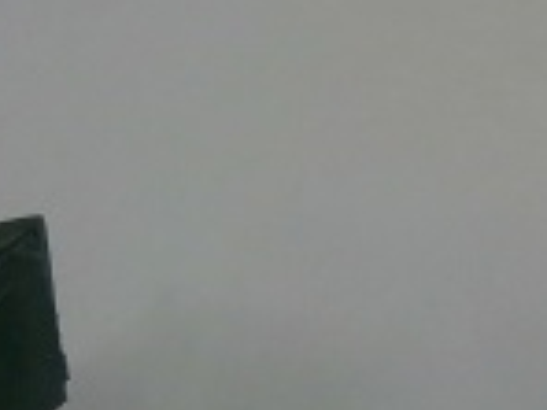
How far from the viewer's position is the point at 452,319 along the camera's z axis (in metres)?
0.17

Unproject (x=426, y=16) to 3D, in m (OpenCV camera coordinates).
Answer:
(0.048, -0.059, 0.247)

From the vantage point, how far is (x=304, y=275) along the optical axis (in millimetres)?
179

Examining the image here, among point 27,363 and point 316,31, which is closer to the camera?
point 27,363

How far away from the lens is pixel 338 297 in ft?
0.57

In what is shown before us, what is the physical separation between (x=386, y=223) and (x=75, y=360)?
7.5cm

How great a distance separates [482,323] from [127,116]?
0.346ft

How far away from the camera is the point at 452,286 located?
177 mm

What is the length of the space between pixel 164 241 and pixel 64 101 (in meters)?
0.06

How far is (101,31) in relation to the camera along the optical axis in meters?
0.24

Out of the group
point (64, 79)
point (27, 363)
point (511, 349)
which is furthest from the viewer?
point (64, 79)

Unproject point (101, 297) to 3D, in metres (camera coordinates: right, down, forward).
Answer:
(-0.036, 0.020, 0.176)

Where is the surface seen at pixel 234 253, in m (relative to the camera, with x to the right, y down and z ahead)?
(-0.008, 0.011, 0.184)

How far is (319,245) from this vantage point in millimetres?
185

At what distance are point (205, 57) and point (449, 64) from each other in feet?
0.23

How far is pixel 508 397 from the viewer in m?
0.16

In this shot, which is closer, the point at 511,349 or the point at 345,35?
the point at 511,349

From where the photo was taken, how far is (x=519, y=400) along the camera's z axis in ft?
0.52

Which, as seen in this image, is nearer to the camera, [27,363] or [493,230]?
[27,363]

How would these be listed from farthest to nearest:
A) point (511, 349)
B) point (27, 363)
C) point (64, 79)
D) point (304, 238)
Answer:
point (64, 79)
point (304, 238)
point (511, 349)
point (27, 363)

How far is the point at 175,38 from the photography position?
23.8 cm

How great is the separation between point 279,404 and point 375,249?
0.04 m

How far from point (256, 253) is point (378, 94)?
6.5cm
